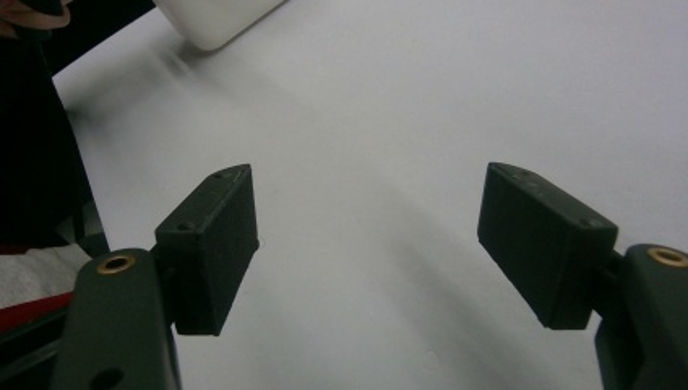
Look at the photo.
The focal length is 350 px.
Depth estimate for point (x=672, y=212), please. Use metres. Format: JSON
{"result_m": 0.13}
distance from camera to point (x=226, y=125), in metres? Format: JSON
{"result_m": 0.27}
I need the depth offset of point (x=450, y=28) relative to point (x=542, y=255), please. Use metres. Format: JSON
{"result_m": 0.17}
Could you work out the distance between point (x=542, y=255) and point (x=672, y=212), in metres? Format: JSON
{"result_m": 0.10}
Is point (x=297, y=325) nearer to the camera than point (x=451, y=70), or the other way round? Format: JSON
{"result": "point (x=297, y=325)"}
